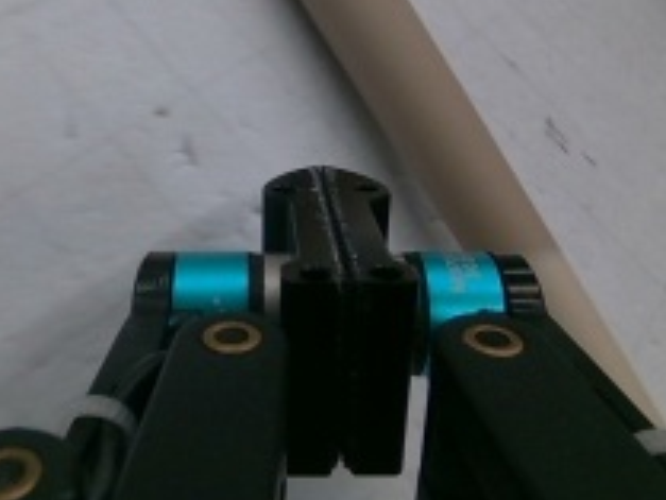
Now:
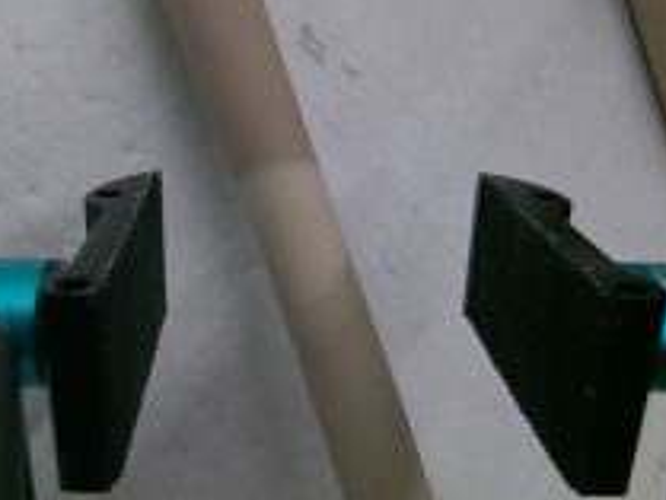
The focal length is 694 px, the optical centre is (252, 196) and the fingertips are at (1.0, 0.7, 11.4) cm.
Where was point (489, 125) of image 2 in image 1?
out of view
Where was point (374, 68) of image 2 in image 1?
[608, 158]
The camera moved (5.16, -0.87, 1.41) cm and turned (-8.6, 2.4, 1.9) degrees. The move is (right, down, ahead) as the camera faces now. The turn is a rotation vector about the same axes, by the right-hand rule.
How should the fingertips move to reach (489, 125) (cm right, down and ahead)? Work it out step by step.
Match in image 1: out of view, so can't triangulate
Depth by eye ≈ 15.9 cm
Right of the camera = (x - centre x) · depth / focal length = (489 - 252) · 15.9 / 694 = 5.4 cm
Down from the camera = (y - centre y) · depth / focal length = (125 - 196) · 15.9 / 694 = -1.6 cm
From the fingertips = (right, down, depth) - fingertips = (5.4, -1.6, 15.9) - (1.0, 0.7, 11.4) = (4.4, -2.3, 4.5) cm
Between the fingers? no
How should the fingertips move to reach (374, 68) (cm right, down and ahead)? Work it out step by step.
Match in image 1: (608, 158)
Lens distortion: small
Corrected for the turn = (608, 158) rotated by (8.6, -2.4, -1.9) degrees = (576, 42)
Disparity in x = 576 - 374 = 202 px
Pixels from centre = 576 - 252 = 324 px
Depth = (focal length · move right - pixels from centre · move ahead) / disparity = (694 · 5.16 - 324 · 1.41) / 202 = (3581.04 - 456.84) / 202 = 3124.2 / 202 = 15.5 cm
Right of the camera = (x - centre x) · depth / focal length = (374 - 252) · 15.5 / 694 = 2.7 cm
Down from the camera = (y - centre y) · depth / focal length = (68 - 196) · 15.5 / 694 = -2.9 cm
From the fingertips = (right, down, depth) - fingertips = (2.7, -2.9, 15.5) - (1.0, 0.7, 11.4) = (1.7, -3.6, 4.1) cm
Between the fingers? no
